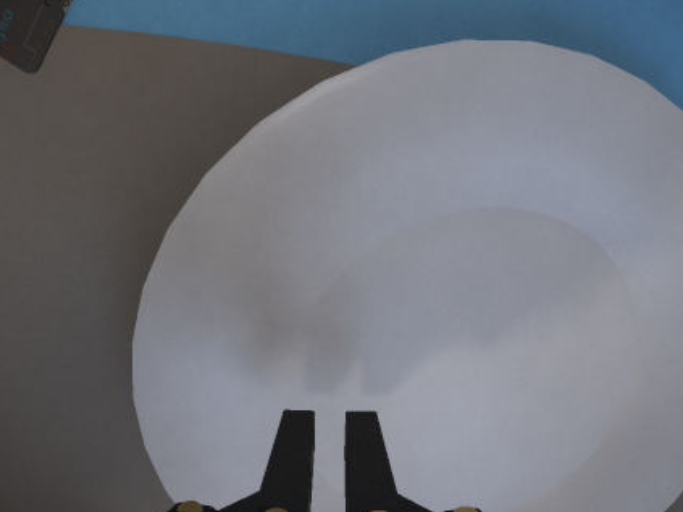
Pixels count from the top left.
pixel <335, 293> range from camera: 0.132 m
the plate at <457, 302> depth: 0.133 m
nearer the camera, pixel <454, 362> or pixel <136, 7>: pixel <136, 7>
pixel <659, 291> distance from viewpoint: 0.131 m
